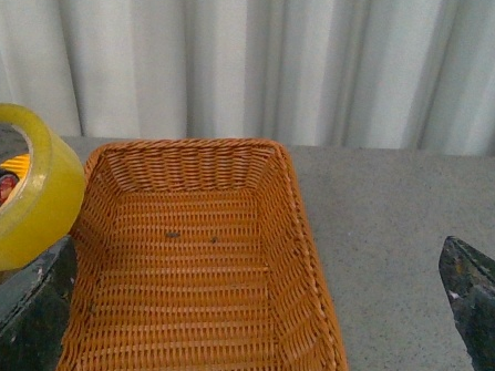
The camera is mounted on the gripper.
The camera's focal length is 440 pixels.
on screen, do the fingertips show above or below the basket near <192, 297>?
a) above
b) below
a
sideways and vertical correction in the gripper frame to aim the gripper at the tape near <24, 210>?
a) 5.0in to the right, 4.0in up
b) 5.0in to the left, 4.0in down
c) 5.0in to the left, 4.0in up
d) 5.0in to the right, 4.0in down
b
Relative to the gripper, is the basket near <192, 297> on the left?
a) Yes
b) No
a
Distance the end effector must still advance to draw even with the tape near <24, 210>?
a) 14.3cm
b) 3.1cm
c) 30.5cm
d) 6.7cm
a
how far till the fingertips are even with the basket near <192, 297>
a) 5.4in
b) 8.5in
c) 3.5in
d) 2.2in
b
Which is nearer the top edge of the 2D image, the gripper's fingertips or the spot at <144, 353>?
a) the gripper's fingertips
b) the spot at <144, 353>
a
